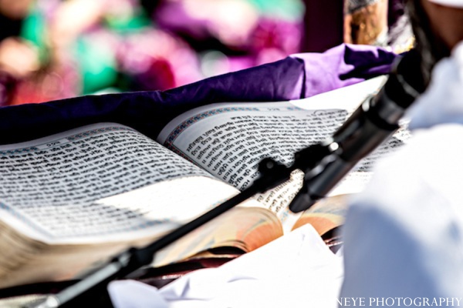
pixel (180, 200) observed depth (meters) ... 1.32
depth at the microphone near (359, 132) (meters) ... 1.00
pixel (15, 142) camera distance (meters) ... 1.46
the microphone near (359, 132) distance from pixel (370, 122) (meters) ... 0.02
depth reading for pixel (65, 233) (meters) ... 1.23
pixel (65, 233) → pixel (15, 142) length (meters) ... 0.29
